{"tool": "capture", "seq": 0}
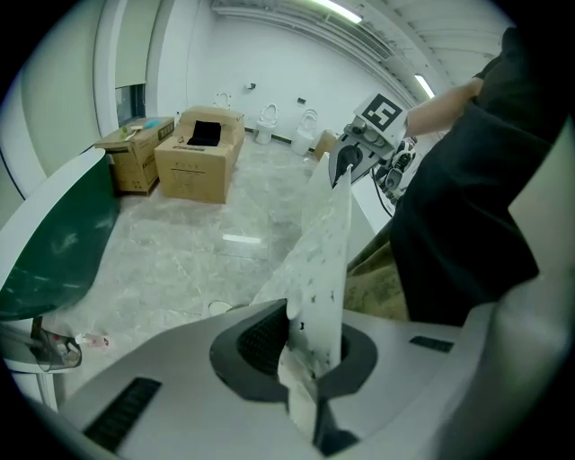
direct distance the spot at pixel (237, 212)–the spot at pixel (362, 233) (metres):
1.1
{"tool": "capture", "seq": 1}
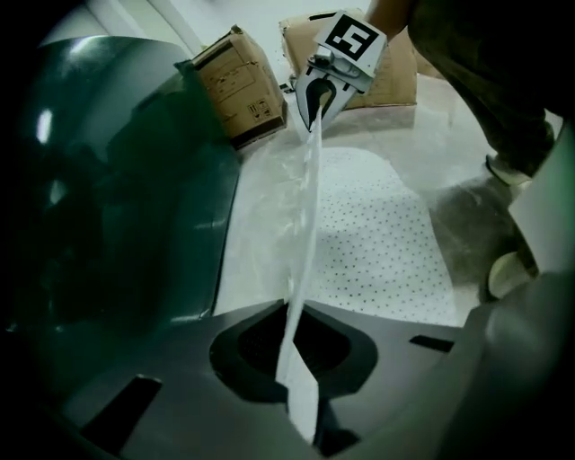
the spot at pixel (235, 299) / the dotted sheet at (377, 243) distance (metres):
0.3
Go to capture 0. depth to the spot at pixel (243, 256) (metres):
1.0
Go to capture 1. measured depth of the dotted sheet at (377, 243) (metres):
0.2
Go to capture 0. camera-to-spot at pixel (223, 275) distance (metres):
0.8
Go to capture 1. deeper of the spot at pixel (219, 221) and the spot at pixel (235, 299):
spot at pixel (219, 221)
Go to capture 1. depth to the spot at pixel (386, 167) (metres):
0.3
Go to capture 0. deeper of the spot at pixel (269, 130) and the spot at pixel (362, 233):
spot at pixel (269, 130)
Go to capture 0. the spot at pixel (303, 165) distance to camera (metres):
2.5
